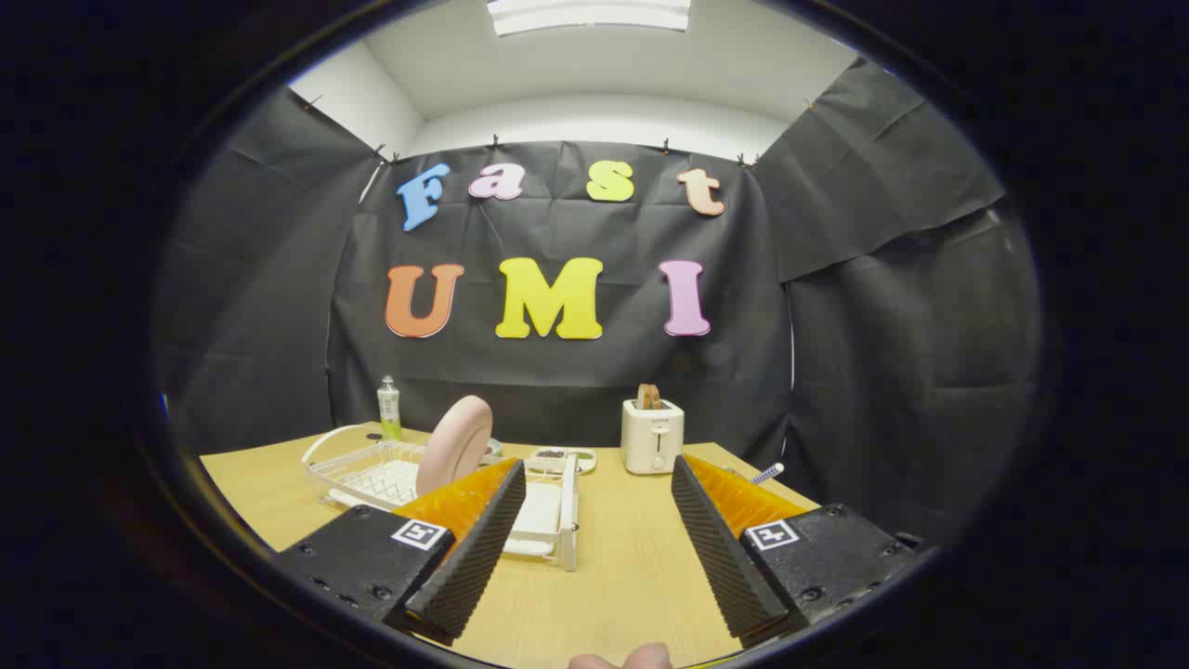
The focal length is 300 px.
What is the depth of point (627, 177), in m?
1.083
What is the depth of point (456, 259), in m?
0.951
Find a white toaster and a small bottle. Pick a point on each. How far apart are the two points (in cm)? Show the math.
White toaster: at (652, 434), depth ≈ 59.6 cm
Small bottle: at (389, 410), depth ≈ 60.1 cm
Offset in the image plane ≈ 64.8 cm
Depth offset = 60.1 - 59.6 = 0.5 cm
Total distance = sqrt(offset in the image plane^2 + depth offset^2) = sqrt(64.8^2 + 0.5^2) = 64.8 cm
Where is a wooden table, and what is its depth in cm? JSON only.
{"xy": [613, 558], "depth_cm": 25.9}
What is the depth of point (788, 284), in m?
0.987
